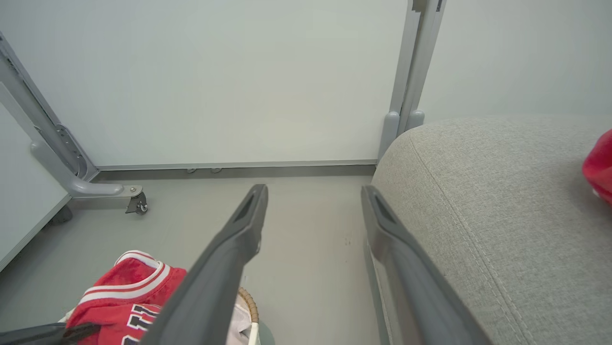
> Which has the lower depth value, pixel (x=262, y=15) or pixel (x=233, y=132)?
pixel (x=262, y=15)
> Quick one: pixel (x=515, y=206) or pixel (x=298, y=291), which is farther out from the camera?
pixel (x=298, y=291)
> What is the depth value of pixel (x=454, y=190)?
~0.263 metres
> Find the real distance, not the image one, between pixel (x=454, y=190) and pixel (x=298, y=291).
~0.386 metres
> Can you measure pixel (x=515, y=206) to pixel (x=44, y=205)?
~0.966 metres
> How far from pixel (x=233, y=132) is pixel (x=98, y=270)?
~0.484 metres
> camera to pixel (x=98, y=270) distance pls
~0.566 metres
